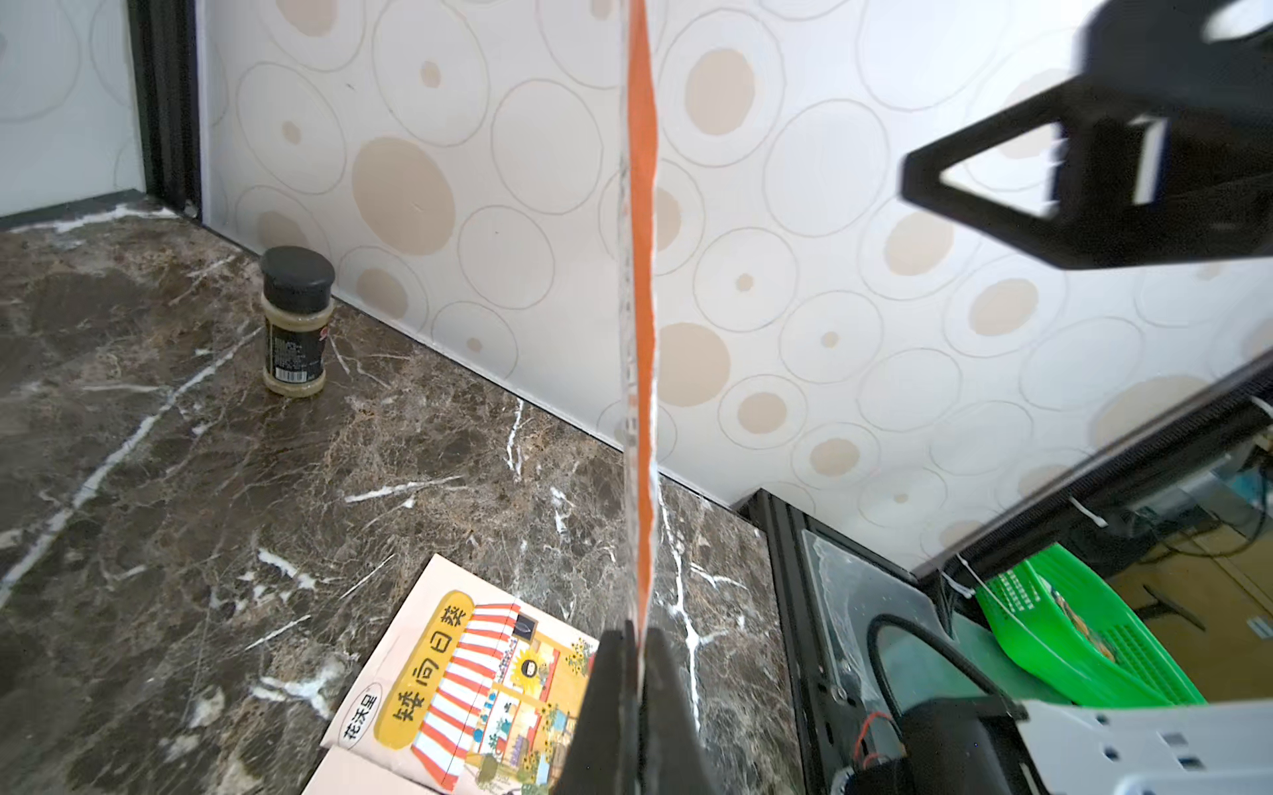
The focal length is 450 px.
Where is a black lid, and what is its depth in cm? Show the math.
Location: (298, 271)
Opposite edges: (288, 311), (302, 247)
Size in pixels = √((302 - 288)² + (311 - 247)²) = 66 px
Physical size ≈ 4.3 cm
Depth = focal length · physical size / size in pixels = 450 · 4.3 / 66 = 29.3 cm
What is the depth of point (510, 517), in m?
0.377
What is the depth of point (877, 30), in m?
0.339
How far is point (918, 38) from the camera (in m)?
0.339
